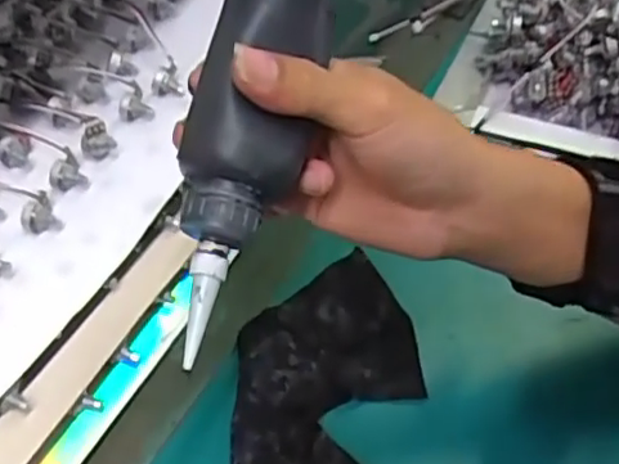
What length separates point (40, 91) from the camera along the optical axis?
0.457 m

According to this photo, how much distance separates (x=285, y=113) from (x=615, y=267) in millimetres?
137

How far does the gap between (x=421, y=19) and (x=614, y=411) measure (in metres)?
0.343

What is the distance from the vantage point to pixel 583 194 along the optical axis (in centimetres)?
32.0

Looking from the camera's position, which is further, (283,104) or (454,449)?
(454,449)

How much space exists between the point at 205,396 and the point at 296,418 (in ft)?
0.174

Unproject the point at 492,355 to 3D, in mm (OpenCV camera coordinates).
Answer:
(104, 71, 430)

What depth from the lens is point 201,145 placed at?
0.270 metres

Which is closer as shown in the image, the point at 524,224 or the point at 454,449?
the point at 524,224

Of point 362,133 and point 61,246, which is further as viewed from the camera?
point 61,246

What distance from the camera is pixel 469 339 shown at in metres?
0.429

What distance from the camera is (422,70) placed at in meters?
0.598

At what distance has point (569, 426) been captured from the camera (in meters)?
0.402

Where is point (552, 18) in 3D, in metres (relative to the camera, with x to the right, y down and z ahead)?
(0.165, -0.146, 0.524)

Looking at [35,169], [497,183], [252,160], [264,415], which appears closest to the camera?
[252,160]

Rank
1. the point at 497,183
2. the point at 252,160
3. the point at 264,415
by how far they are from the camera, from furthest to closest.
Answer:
1. the point at 264,415
2. the point at 497,183
3. the point at 252,160

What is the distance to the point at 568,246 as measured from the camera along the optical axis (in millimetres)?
319

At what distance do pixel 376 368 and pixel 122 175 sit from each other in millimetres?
178

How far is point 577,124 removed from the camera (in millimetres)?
510

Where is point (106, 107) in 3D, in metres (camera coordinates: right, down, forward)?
(-0.129, -0.079, 0.457)

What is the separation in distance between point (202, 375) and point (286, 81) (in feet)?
0.655

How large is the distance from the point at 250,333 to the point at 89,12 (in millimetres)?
272

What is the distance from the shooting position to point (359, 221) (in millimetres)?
311
